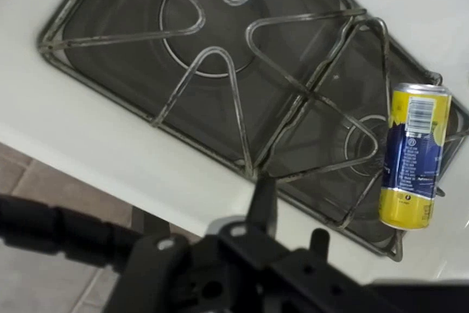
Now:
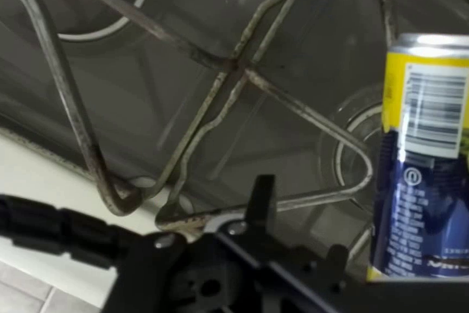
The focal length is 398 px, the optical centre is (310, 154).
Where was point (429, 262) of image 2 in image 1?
[418, 178]
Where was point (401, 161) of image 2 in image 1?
[407, 136]
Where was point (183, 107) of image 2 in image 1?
[267, 117]
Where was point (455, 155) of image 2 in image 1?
[429, 132]
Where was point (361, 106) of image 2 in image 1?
[359, 116]
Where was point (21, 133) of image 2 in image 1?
[179, 132]
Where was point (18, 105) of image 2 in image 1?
[174, 115]
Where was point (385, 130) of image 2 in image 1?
[397, 123]
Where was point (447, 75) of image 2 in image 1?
[425, 101]
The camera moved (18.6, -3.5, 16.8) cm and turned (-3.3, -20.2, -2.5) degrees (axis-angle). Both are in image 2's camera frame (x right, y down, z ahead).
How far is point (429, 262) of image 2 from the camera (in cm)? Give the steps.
Match in image 1: (418, 178)
Lens distortion: small
Corrected for the turn = (418, 178) rotated by (3.3, 20.2, 2.5) degrees = (591, 166)
Shift in x = 591 - 429 = 162 px
Pixels from centre = 591 - 310 = 281 px
Depth = (focal length * move right - pixels from centre * move ahead) / shift = (398 * 18.6 - 281 * 16.8) / 162 = (7402.8 - 4720.8) / 162 = 2682 / 162 = 16.6 cm
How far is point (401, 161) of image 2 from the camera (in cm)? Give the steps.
Match in image 1: (407, 136)
Lens distortion: small
Corrected for the turn = (407, 136) rotated by (3.3, 20.2, 2.5) degrees = (580, 116)
Shift in x = 580 - 401 = 179 px
Pixels from centre = 580 - 310 = 270 px
Depth = (focal length * move right - pixels from centre * move ahead) / shift = (398 * 18.6 - 270 * 16.8) / 179 = (7402.8 - 4536) / 179 = 2866.8 / 179 = 16.0 cm
